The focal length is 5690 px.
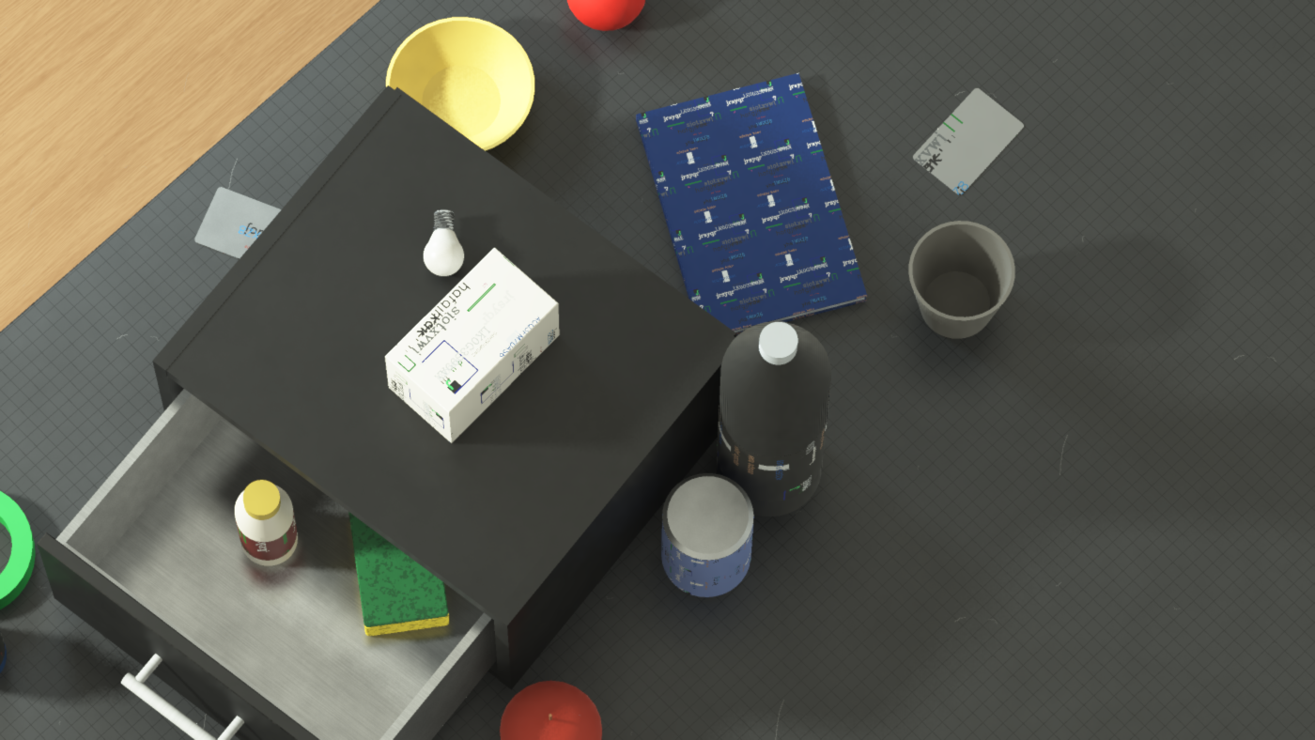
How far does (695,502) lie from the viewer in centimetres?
460.7

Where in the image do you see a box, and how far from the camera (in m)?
(472, 345), 4.497 m

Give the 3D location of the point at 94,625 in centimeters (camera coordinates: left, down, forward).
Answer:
(46.1, 21.0, 465.7)

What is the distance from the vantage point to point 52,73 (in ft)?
18.804

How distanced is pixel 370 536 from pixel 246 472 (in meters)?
0.128

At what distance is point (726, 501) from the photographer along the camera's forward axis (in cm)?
460.7

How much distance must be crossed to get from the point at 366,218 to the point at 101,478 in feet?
1.086

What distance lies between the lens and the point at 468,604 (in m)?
4.675

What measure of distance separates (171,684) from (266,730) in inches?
5.56

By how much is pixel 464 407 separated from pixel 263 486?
20.0 centimetres

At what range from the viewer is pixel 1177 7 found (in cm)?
487.4

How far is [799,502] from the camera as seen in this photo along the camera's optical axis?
4.709m

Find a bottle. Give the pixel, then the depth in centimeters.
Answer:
(774, 415), 449.3 centimeters

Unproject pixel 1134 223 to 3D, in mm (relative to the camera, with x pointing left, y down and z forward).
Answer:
(-403, -123, 4808)

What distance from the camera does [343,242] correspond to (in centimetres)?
460.6

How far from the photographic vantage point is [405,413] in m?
4.557
